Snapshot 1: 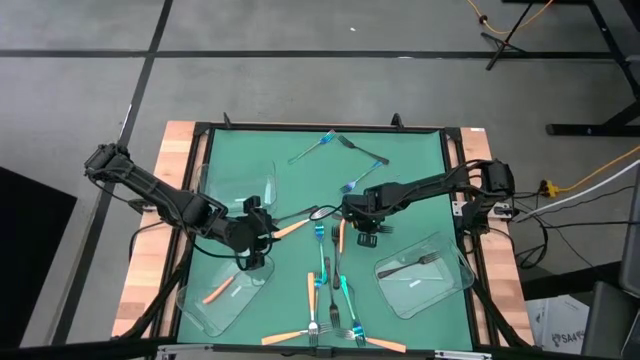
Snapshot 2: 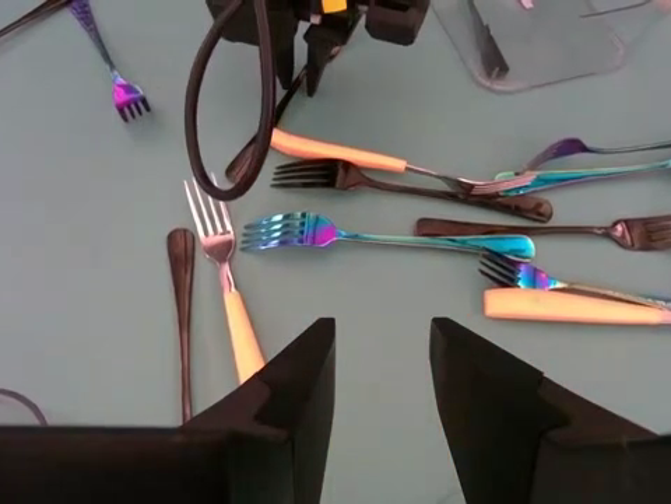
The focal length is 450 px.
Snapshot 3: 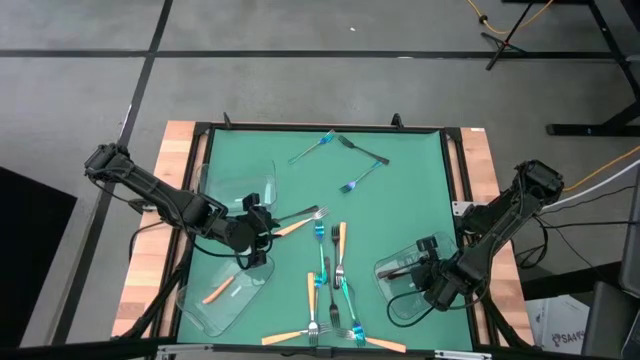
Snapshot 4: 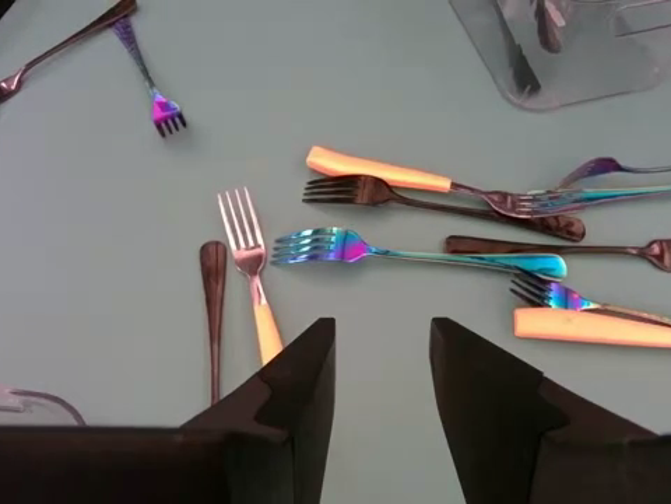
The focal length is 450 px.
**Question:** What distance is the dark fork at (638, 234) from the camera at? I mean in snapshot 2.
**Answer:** Somewhere near 31.4 centimeters.

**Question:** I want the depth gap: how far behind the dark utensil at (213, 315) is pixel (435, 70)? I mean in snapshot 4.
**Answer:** I'd say 9.7 centimeters.

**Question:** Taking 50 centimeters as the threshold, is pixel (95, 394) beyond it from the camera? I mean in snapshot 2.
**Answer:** no

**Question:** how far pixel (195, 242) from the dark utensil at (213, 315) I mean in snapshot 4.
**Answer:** approx 6.0 centimeters

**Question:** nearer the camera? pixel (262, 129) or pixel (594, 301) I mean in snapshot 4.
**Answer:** It looks like pixel (594, 301) is nearer.

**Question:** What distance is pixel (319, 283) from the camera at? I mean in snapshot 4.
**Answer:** Looks like 31.2 centimeters.

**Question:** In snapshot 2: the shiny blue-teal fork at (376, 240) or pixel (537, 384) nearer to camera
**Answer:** Pixel (537, 384) is closer.

